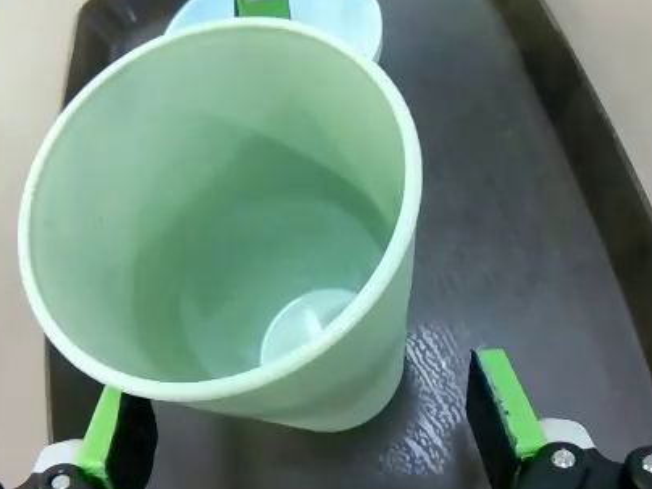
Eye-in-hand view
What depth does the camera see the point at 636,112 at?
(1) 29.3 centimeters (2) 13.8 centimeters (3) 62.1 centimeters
(1)
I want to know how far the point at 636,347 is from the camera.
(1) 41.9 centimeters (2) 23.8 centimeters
(2)
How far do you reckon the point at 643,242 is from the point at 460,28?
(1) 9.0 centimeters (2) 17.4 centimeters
(2)
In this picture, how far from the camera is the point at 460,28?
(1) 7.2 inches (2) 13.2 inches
(2)
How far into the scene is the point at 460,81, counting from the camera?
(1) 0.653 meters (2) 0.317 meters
(2)
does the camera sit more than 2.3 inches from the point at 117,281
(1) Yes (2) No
(1)
